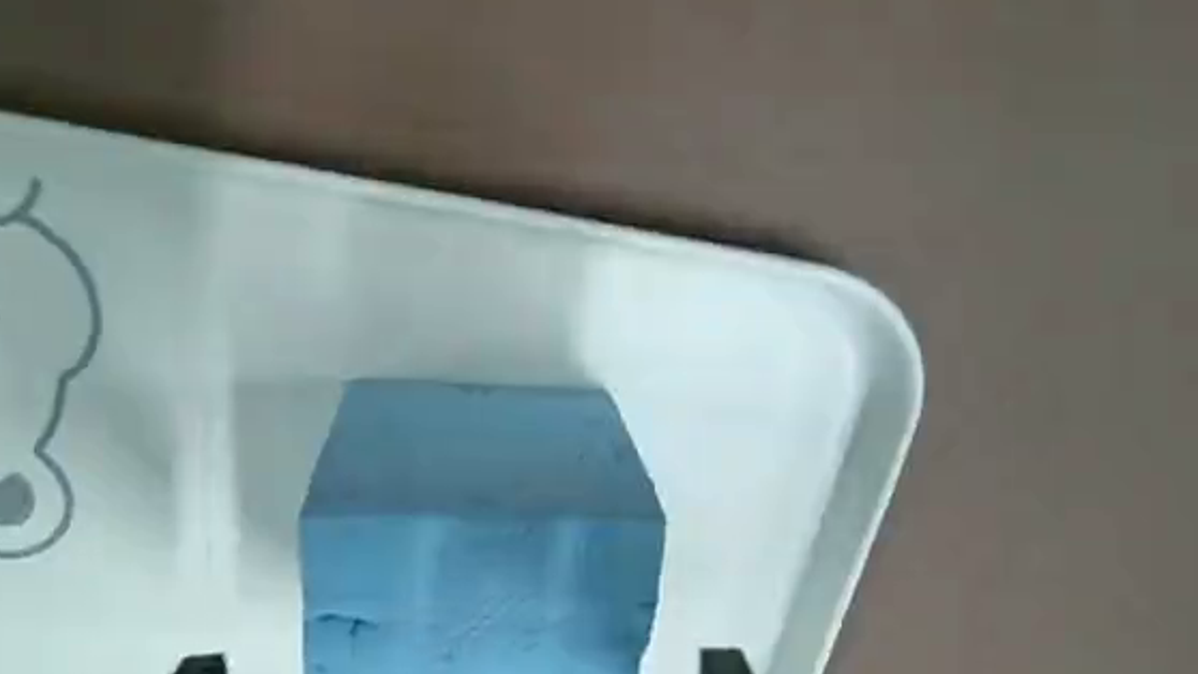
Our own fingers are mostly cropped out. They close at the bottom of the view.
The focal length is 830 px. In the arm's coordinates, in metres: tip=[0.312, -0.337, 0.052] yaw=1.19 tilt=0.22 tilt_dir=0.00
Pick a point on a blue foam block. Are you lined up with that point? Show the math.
Blue foam block: at (479, 574)
Going straight down, the gripper lands at: (471, 642)
Offset right in the picture ≈ 0.002 m
Offset up in the picture ≈ 0.014 m
Picture right, in the arm's axes = (cos(yaw), sin(yaw)) = (cos(1.19), sin(1.19)) = (0.372, 0.928)
Picture up, in the arm's axes = (-sin(yaw), cos(yaw)) = (-0.928, 0.372)
Move = offset right · picture right + offset up · picture up = 0.002 · (0.372, 0.928) + 0.014 · (-0.928, 0.372) = (-0.012, 0.007) m
New position = tip + move = (0.312, -0.337) + (-0.012, 0.007) = (0.300, -0.330) m
Distance to move = √((-0.012)² + 0.007²) = 0.014 m
Lined up (within 0.02 m)? 0.014 < 0.02, so yes
